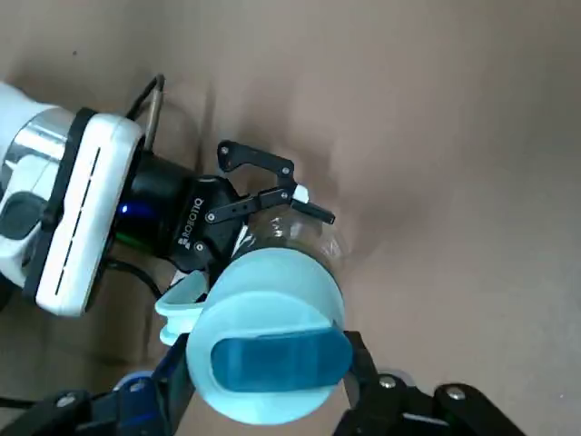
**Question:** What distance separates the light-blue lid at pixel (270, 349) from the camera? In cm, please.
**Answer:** 12.3

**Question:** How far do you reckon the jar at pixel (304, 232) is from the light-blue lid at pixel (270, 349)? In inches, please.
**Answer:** 5.3

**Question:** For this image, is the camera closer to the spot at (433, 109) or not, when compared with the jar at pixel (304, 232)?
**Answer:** no

